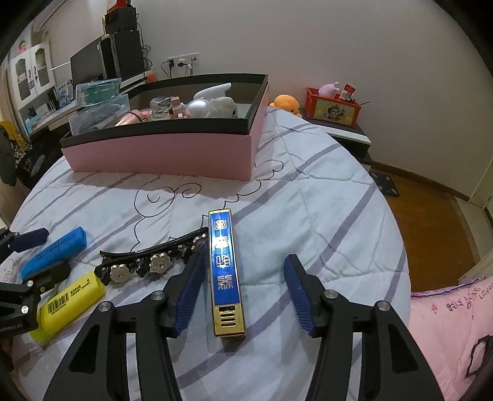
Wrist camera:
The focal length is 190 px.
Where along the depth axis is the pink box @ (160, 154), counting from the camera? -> ~16.2 centimeters.
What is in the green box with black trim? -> The box with black trim is pink, not green.
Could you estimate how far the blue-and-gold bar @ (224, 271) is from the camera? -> ~10.2 centimeters.
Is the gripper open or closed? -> The gripper on the right is open, with a gap between its fingers.
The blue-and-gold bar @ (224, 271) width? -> ~1.5 centimeters.
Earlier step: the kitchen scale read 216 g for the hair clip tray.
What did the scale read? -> 216 g
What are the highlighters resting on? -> They are on a white quilted cloth with grey-purple stripes.
